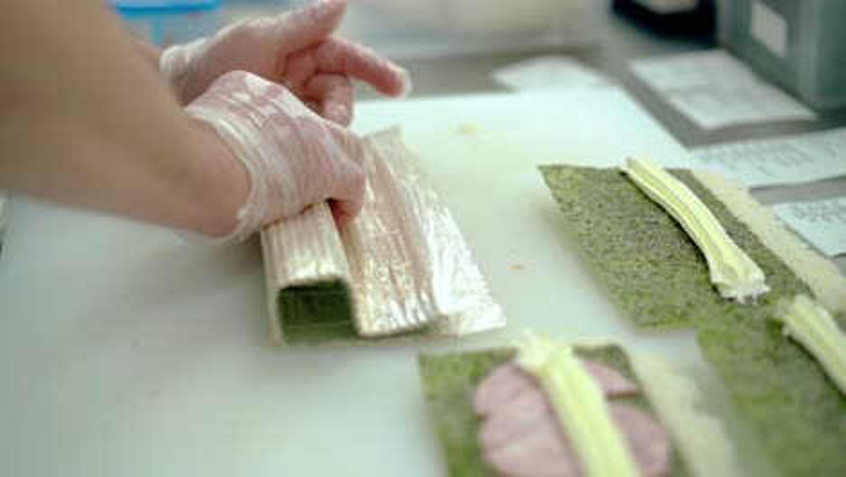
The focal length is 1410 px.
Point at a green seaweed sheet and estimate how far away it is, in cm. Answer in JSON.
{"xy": [657, 250], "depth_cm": 92.5}
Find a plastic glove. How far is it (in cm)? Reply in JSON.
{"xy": [282, 150], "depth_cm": 88.2}
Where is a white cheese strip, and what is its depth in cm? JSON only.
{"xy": [702, 232], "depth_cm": 92.3}
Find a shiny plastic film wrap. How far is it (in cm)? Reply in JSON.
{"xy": [376, 264], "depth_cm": 91.7}
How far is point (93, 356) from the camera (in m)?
0.88
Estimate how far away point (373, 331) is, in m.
0.87
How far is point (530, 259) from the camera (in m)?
0.96
